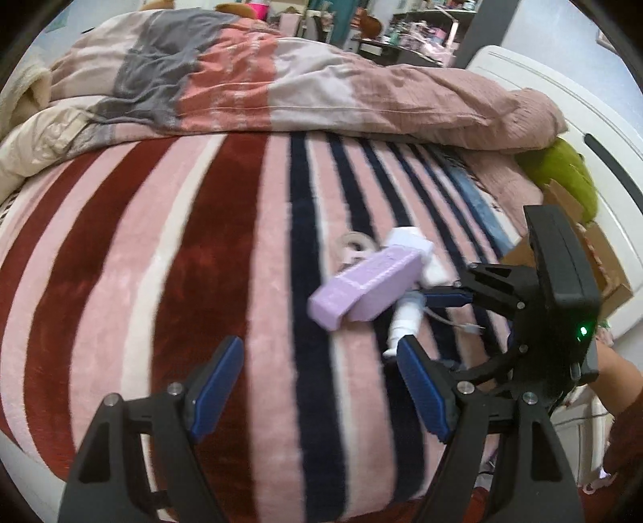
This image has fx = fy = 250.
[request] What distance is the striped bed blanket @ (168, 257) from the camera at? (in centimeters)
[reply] 19.0 cm
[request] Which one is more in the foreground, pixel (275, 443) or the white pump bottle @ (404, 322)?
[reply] pixel (275, 443)
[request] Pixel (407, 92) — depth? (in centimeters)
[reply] 38.3 cm
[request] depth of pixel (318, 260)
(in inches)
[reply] 9.2 in
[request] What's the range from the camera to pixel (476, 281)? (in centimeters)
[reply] 18.8 cm
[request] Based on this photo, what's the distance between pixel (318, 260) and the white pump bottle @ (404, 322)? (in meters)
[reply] 0.097 m
